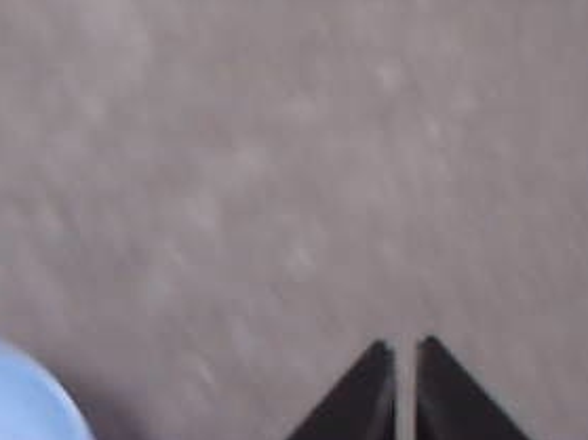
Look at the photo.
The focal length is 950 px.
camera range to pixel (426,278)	33.7 centimeters
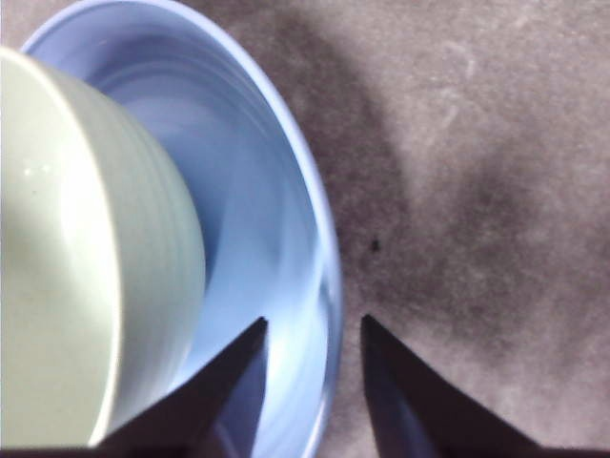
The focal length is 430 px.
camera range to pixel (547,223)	11.0 centimeters
